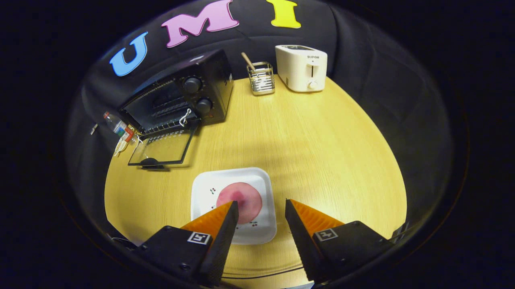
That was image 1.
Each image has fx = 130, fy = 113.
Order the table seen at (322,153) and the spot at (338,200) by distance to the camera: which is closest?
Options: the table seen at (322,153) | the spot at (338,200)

the spot at (338,200)

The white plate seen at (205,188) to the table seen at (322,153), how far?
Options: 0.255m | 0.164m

0.255m

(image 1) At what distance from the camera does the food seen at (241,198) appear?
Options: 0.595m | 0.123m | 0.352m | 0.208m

0.208m

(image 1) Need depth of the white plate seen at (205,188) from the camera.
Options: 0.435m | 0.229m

0.229m

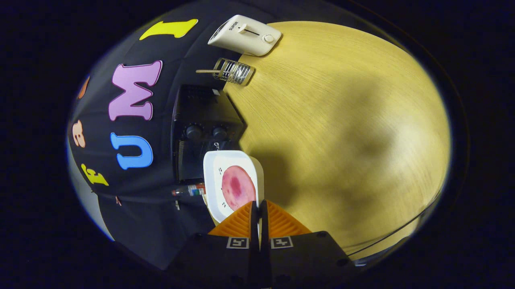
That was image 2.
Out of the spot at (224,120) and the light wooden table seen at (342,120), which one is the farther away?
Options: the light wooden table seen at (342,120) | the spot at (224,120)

the spot at (224,120)

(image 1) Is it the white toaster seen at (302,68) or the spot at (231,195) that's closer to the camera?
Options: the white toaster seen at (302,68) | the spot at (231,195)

the spot at (231,195)

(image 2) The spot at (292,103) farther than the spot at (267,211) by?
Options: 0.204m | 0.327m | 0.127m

0.127m

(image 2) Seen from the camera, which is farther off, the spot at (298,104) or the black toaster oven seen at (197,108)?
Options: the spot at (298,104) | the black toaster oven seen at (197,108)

the black toaster oven seen at (197,108)

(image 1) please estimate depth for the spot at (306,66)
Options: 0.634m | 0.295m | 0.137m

0.295m

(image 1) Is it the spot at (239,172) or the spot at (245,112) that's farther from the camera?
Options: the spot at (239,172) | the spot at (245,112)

the spot at (245,112)

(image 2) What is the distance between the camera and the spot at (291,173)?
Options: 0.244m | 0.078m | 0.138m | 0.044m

0.244m

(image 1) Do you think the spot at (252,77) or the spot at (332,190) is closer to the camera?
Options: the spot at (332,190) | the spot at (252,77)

the spot at (332,190)

